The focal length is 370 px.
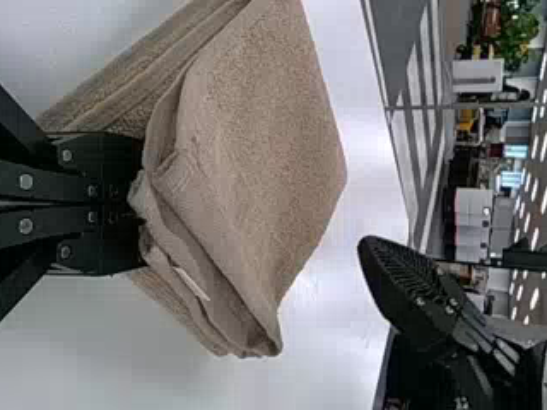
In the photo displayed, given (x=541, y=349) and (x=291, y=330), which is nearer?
(x=541, y=349)

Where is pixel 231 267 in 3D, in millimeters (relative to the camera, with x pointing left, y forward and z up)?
(21, 196, -33)

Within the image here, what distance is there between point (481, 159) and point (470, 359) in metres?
9.017

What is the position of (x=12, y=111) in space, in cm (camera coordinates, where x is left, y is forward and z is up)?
(8.1, 12.1, 2.9)

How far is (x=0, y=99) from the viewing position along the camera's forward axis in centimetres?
11.8

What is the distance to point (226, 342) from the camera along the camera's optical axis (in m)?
0.223

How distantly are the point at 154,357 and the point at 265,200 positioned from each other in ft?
0.381

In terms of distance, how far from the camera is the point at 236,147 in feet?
0.712

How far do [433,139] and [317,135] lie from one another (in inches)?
252.29

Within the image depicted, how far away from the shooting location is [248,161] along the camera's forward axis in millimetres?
229

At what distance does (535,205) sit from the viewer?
7.719 metres

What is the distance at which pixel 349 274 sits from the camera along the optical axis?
51.2 cm

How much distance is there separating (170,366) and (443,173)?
812.4cm

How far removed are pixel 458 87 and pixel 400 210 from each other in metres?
6.894

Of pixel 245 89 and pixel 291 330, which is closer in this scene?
pixel 245 89

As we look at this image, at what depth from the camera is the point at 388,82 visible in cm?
349.0

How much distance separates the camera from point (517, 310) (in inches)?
293.62

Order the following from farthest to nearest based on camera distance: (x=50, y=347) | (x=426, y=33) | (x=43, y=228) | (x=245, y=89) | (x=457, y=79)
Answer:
1. (x=457, y=79)
2. (x=426, y=33)
3. (x=245, y=89)
4. (x=50, y=347)
5. (x=43, y=228)

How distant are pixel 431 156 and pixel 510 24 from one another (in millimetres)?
5512

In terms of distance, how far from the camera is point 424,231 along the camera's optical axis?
588.4 centimetres

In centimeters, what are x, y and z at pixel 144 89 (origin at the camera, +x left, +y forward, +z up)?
(6.0, 17.9, 5.4)

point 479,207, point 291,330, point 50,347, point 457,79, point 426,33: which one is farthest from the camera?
point 479,207

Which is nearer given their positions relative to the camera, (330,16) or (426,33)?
(330,16)
